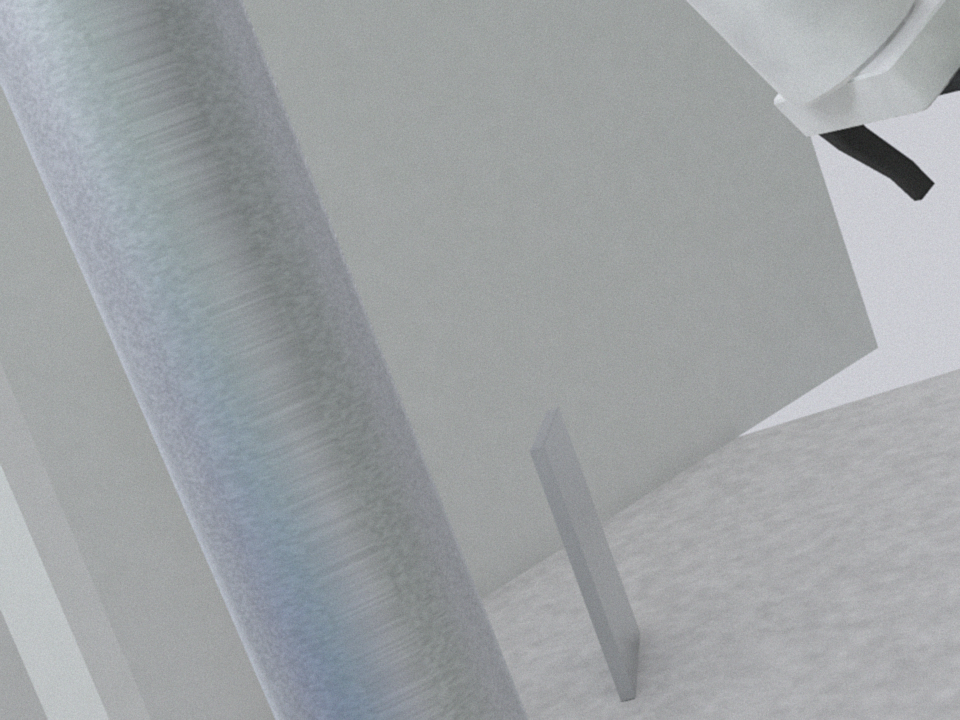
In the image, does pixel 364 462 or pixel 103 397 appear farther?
pixel 103 397

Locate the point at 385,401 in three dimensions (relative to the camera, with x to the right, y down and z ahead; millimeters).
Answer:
(-17, 7, 222)

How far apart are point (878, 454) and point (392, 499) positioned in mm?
3824

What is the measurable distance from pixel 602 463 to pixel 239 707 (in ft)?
4.77

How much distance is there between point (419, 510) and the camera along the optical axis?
22.3cm

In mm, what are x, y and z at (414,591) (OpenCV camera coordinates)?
(-11, 40, 219)

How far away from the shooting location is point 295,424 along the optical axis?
21.0 cm

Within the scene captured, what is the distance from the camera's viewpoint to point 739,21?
21.71 inches

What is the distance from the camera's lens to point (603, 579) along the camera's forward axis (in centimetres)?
288.9

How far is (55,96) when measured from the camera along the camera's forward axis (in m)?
0.20

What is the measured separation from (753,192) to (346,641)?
4.73 metres

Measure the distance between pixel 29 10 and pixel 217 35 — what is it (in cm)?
2.9

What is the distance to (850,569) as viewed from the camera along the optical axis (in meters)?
3.07

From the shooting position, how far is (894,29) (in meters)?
0.54

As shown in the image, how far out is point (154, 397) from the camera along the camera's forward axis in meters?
0.21

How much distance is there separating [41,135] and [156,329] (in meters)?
0.04

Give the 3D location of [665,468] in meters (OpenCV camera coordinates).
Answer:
(0.635, 0.372, 4.353)

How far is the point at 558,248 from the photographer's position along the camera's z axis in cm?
416.8

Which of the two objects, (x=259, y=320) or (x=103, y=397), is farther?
(x=103, y=397)

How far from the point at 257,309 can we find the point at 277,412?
0.02 m
